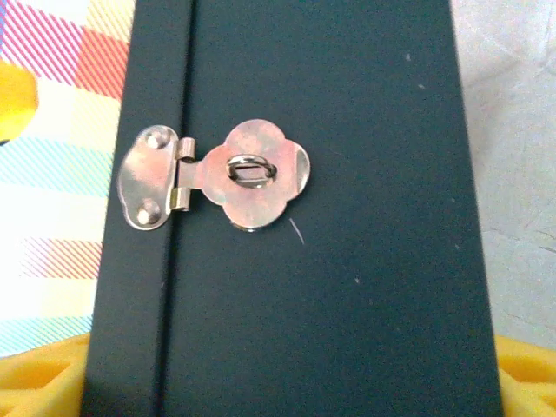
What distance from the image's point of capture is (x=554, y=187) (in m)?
0.118

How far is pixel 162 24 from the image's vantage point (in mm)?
78

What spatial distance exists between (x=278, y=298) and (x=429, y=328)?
2.8 centimetres

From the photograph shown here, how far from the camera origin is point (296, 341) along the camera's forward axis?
0.208 feet

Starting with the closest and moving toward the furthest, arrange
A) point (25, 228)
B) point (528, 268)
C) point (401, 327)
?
point (401, 327), point (528, 268), point (25, 228)

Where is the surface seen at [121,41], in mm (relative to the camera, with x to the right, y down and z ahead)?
(-231, -255, 512)

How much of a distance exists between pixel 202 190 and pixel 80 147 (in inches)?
22.68

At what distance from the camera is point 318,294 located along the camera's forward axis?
6.5 centimetres

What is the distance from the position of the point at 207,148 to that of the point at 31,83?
106 millimetres

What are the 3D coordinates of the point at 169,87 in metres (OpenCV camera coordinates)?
(-0.023, -0.027, 0.075)

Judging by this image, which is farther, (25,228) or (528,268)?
(25,228)

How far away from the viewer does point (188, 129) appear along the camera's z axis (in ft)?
0.244

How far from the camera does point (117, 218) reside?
69mm

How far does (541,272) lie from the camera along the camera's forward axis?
11.8 cm

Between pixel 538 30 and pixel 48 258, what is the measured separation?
0.711 meters

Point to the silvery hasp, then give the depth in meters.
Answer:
[252,174], 0.067 meters

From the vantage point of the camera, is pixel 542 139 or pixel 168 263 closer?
pixel 168 263

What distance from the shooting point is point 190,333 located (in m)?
0.065
